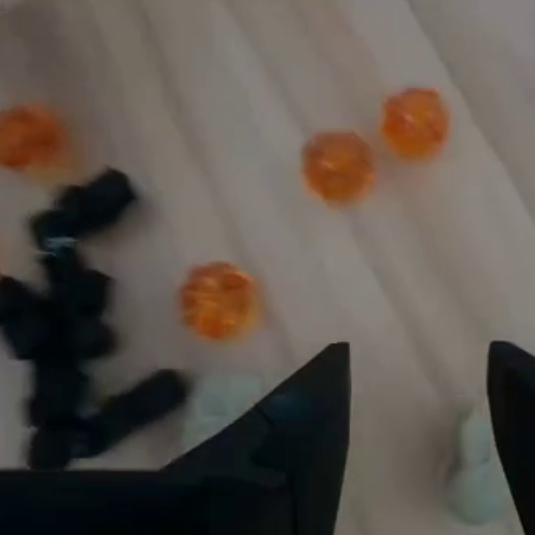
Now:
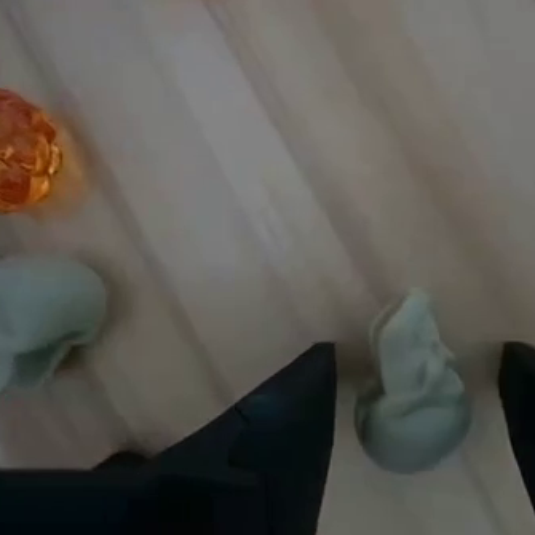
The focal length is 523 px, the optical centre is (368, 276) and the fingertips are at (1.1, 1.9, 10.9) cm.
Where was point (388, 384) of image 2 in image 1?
[468, 464]
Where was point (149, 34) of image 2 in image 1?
[308, 230]
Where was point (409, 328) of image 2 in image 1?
[478, 430]
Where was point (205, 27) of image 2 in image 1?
[342, 227]
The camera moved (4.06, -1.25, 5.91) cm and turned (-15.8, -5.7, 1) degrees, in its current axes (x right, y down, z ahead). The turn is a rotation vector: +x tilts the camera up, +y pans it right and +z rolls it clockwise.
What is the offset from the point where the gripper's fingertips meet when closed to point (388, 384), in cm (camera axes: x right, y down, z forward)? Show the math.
Match in image 1: (468, 464)
Lens distortion: small
Corrected for the turn = (468, 464) rotated by (15.8, 5.7, -1) degrees = (518, 313)
Disparity in x = 518 - 388 = 130 px
Pixels from centre = 518 - 368 = 150 px
Depth = (focal length · move right - pixels from centre · move ahead) / disparity = (523 · 4.06 - 150 · 5.91) / 130 = (2123.38 - 886.5) / 130 = 1236.88 / 130 = 9.5 cm
Right of the camera = (x - centre x) · depth / focal length = (388 - 368) · 9.5 / 523 = 0.4 cm
Down from the camera = (y - centre y) · depth / focal length = (384 - 276) · 9.5 / 523 = 2.0 cm
Offset = (right, down, depth) - fingertips = (0.4, 2.0, 9.5) - (1.1, 1.9, 10.9) = (-0.7, 0.1, -1.4) cm
Would the fingertips close on that exact spot? yes
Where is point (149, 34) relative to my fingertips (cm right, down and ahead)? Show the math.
Match in image 1: (308, 230)
Lens distortion: small
Corrected for the turn = (308, 230) rotated by (15.8, 5.7, -1) degrees = (356, 78)
Disparity in x = 356 - 149 = 207 px
Pixels from centre = 356 - 368 = -12 px
Depth = (focal length · move right - pixels from centre · move ahead) / disparity = (523 · 4.06 - (-12) · 5.91) / 207 = (2123.38 - (-70.92)) / 207 = 2194.3 / 207 = 10.6 cm
Right of the camera = (x - centre x) · depth / focal length = (149 - 368) · 10.6 / 523 = -4.4 cm
Down from the camera = (y - centre y) · depth / focal length = (34 - 276) · 10.6 / 523 = -4.9 cm
Offset = (right, down, depth) - fingertips = (-4.4, -4.9, 10.6) - (1.1, 1.9, 10.9) = (-5.5, -6.8, -0.3) cm
Would the fingertips close on that exact spot? no
